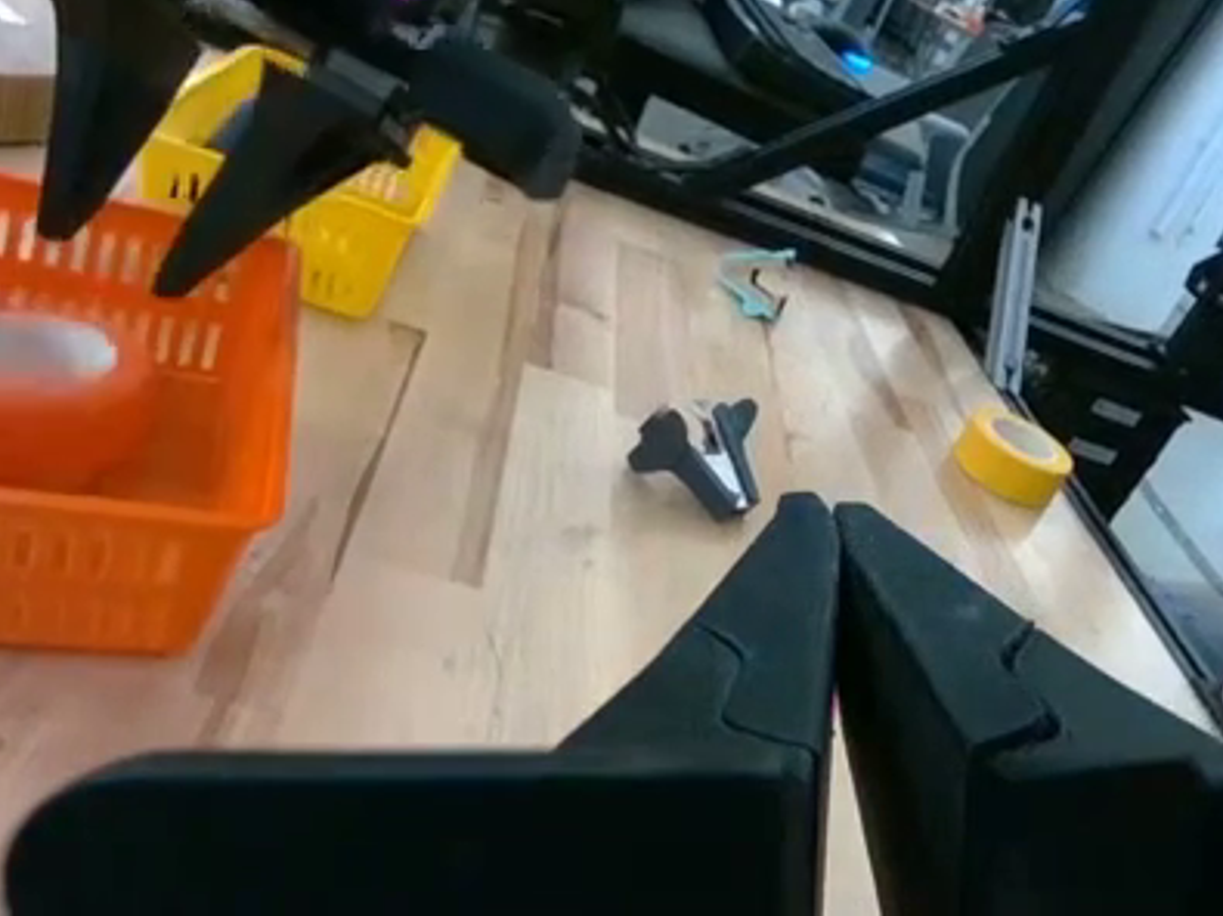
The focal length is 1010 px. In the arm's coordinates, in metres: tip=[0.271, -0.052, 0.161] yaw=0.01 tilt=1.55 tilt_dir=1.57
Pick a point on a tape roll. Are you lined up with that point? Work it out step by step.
Tape roll: at (17, 375)
Going straight down, the gripper lands: below the picture
Gap right in the picture ≈ -0.166 m
Gap up in the picture ≈ 0.145 m
Picture right, in the arm's axes = (cos(yaw), sin(yaw)) = (cos(0.01), sin(0.01)) = (1.000, 0.010)
Picture up, in the arm's axes = (-sin(yaw), cos(yaw)) = (-0.010, 1.000)
Move = gap right × picture right + gap up × picture up = -0.166 × (1.000, 0.010) + 0.145 × (-0.010, 1.000) = (-0.167, 0.143) m
Target = tip + move = (0.271, -0.052) + (-0.167, 0.143) = (0.104, 0.091) m
Length of the move = √((-0.167)² + 0.143²) = 0.220 m
Lined up (within 0.02 m)? 0.220 ≥ 0.02, so no
